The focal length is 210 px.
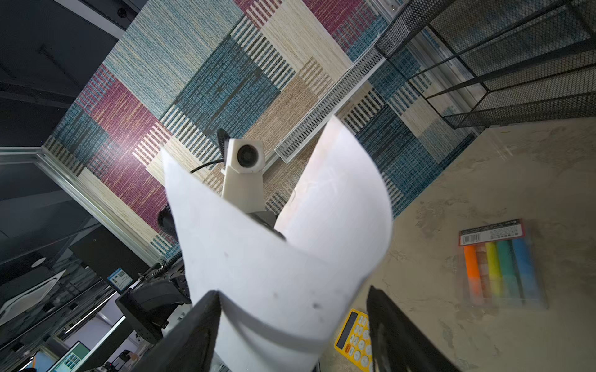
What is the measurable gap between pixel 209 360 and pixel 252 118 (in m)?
0.633

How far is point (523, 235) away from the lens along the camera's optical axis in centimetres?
32.0

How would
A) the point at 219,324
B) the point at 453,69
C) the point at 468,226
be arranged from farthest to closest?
the point at 453,69, the point at 468,226, the point at 219,324

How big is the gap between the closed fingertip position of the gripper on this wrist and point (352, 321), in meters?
0.449

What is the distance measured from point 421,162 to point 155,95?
0.852m

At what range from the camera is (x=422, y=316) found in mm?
369

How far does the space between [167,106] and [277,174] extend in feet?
1.278

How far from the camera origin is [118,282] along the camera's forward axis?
75.6 cm

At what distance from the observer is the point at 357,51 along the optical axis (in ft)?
2.072

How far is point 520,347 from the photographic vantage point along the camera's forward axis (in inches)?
10.02

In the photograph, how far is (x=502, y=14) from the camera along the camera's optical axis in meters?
0.421

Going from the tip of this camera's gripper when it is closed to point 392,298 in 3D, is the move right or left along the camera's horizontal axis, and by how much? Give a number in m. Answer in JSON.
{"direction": "right", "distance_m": 0.207}

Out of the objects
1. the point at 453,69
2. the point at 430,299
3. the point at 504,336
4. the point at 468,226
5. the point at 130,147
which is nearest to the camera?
the point at 504,336

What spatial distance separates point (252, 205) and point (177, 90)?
593 mm

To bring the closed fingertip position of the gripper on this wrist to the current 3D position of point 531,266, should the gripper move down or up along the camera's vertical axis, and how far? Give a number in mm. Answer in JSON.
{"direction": "down", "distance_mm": 59}

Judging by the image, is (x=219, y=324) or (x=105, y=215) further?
(x=105, y=215)

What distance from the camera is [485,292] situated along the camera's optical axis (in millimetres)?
312

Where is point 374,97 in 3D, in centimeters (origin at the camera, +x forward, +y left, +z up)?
(65.2, -24.7, 24.9)

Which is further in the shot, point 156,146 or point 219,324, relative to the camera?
point 156,146

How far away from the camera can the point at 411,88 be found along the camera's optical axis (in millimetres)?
647

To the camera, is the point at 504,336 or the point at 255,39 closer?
the point at 504,336

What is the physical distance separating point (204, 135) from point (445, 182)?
2.331 ft

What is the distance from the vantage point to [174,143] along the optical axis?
661 millimetres

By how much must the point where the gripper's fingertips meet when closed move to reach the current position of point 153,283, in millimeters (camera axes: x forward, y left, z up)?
(256, 234, -106)

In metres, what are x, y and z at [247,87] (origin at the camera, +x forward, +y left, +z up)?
(0.641, 0.144, 0.274)

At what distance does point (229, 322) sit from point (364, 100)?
680 millimetres

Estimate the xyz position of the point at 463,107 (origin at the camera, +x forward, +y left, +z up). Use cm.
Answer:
(62.8, -50.7, 21.4)
